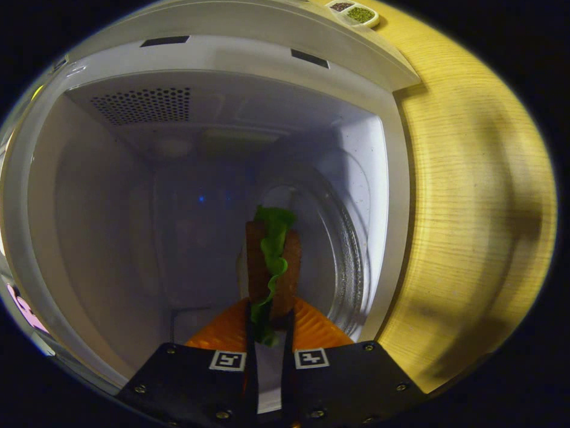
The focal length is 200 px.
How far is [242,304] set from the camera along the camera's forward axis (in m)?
0.109

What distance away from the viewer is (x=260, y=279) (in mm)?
104

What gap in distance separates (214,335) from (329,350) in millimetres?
56

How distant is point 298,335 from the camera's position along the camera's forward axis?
7.7 centimetres

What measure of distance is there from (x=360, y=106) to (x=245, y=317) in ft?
0.494

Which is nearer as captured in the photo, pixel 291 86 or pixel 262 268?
pixel 291 86

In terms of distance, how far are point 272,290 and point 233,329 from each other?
0.108ft

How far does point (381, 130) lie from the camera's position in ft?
0.319

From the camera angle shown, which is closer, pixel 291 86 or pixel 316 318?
pixel 291 86

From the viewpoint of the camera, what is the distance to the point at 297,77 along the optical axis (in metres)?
0.069

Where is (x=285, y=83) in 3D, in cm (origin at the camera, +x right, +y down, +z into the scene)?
(0.2, -6.7, 6.8)

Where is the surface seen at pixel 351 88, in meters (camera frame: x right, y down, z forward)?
(0.040, -0.080, 0.083)

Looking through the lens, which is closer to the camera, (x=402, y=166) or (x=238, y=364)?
(x=238, y=364)

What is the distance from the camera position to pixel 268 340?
0.316 ft

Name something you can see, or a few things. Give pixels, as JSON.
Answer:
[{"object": "small dish", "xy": [355, 11]}, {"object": "wooden table", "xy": [470, 208]}, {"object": "microwave", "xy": [216, 179]}, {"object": "glass turntable", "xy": [337, 251]}]

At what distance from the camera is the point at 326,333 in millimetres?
79

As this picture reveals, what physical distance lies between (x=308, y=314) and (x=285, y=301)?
17 mm

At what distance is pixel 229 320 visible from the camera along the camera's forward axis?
3.53 inches
